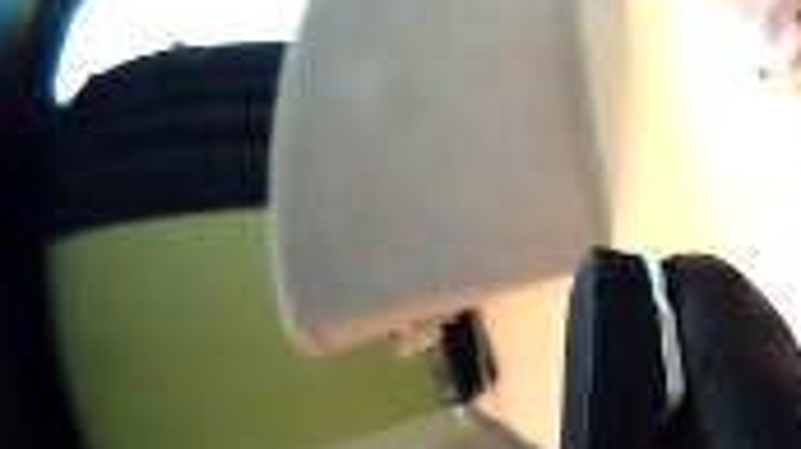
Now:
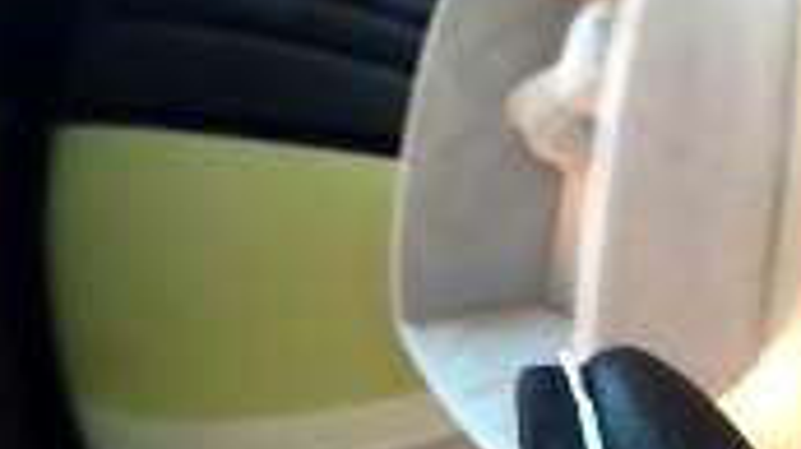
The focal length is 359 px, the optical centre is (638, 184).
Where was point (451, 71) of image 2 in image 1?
[314, 77]
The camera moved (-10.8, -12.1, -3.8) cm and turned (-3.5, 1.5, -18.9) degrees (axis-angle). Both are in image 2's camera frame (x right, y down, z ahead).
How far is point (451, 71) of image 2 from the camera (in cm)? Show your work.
In image 1: (314, 77)
Lens distortion: too large to triangulate
Depth by eye ≈ 28.8 cm
